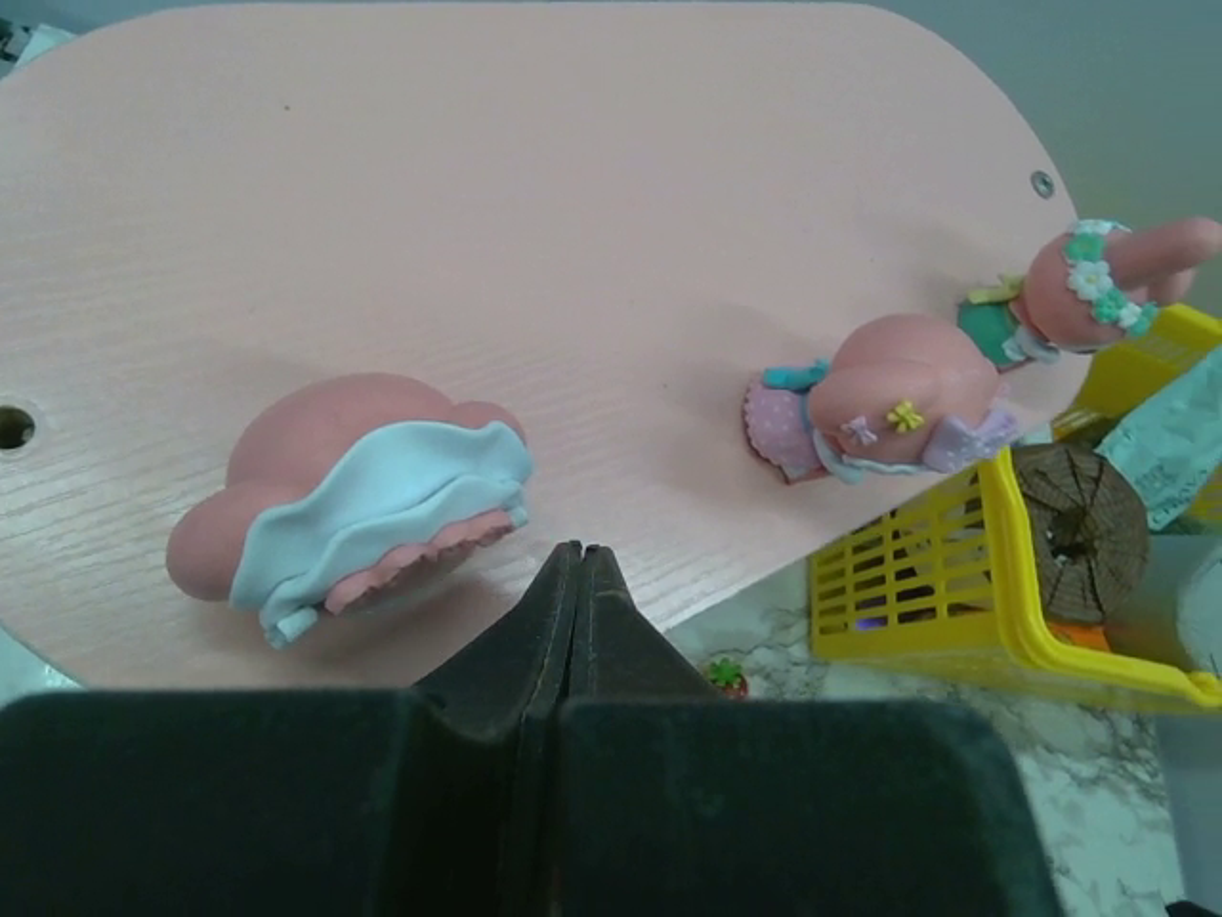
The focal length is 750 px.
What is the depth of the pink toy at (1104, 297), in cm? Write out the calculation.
True size ≈ 3.7 cm
Endpoints: (1063, 234), (1128, 335)
Apparent size = √((1128 - 1063)² + (335 - 234)²) = 120 px
Distance = focal length · true size / apparent size = 750 · 3.7 / 120 = 23.1 cm
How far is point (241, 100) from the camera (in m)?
0.17
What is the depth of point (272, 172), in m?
0.17
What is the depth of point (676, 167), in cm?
22.6
